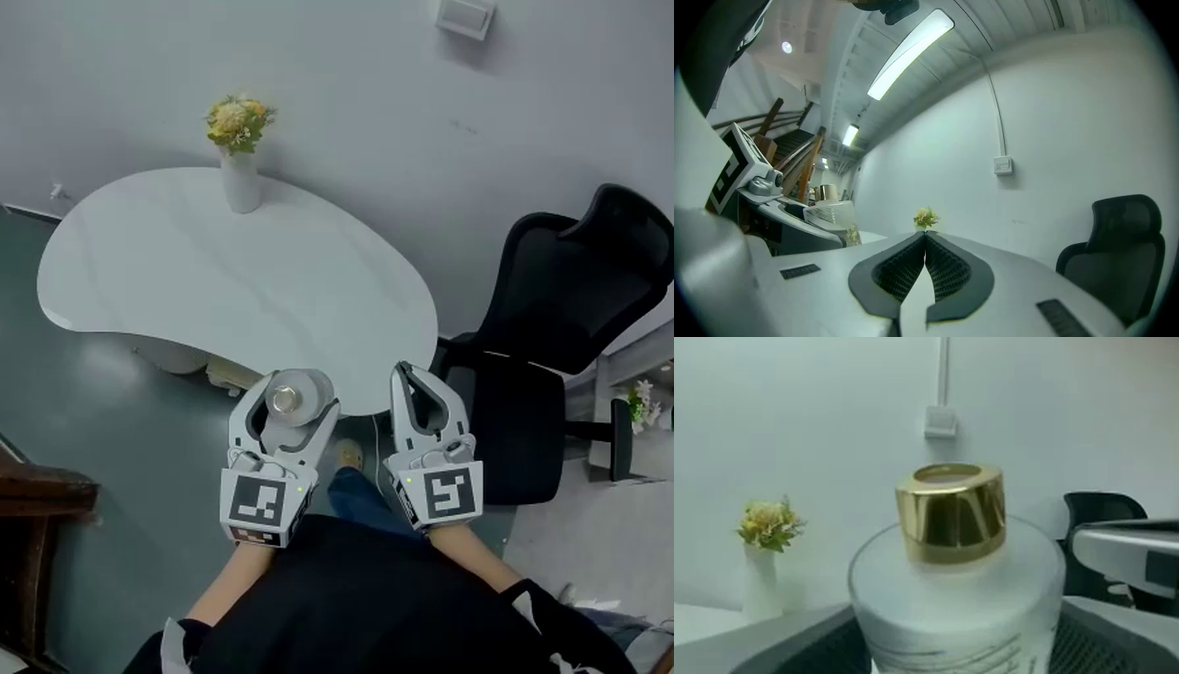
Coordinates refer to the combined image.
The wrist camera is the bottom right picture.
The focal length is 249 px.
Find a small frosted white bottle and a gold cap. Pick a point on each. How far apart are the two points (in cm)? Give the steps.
Small frosted white bottle: pixel (955, 634), depth ~ 5.2 cm
Gold cap: pixel (950, 511), depth ~ 5.8 cm
Gap in the image plane ~ 2.8 cm
Depth gap = 5.8 - 5.2 = 0.6 cm
Straight-line distance = sqrt(gap in the image plane**2 + depth gap**2) = sqrt(2.8**2 + 0.6**2) = 2.9 cm
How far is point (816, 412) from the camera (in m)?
0.641
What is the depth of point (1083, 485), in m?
0.792
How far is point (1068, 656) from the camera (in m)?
0.069
